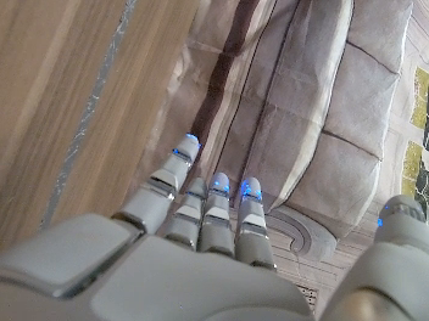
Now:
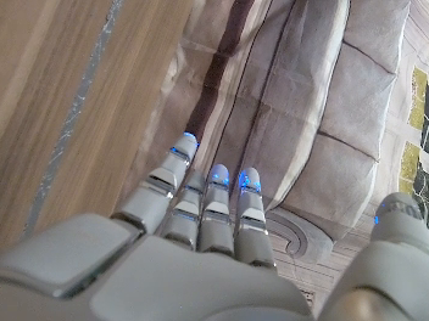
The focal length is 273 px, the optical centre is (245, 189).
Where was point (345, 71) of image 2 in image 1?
[349, 70]
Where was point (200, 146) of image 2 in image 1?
[206, 145]
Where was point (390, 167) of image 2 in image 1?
[393, 165]
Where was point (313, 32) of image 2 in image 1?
[318, 32]
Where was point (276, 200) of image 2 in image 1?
[280, 198]
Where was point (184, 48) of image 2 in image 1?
[190, 48]
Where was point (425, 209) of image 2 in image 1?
[428, 208]
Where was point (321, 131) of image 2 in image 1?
[325, 130]
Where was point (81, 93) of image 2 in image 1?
[95, 92]
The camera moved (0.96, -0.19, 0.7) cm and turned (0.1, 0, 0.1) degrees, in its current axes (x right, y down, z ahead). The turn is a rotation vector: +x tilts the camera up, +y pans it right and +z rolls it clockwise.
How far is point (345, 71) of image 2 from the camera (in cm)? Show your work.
Match in image 1: (349, 70)
Lens distortion: small, but non-square pixels can throw off triangulation
Depth by eye ≈ 54.3 cm
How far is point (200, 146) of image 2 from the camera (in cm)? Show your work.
Match in image 1: (206, 145)
Lens distortion: small
Without the rotation = (206, 145) rotated by (-0.1, 0, -0.1) degrees = (206, 146)
Disparity in x = 206 - 200 = 6 px, too small to triangulate
Depth by eye ≈ 49.9 cm
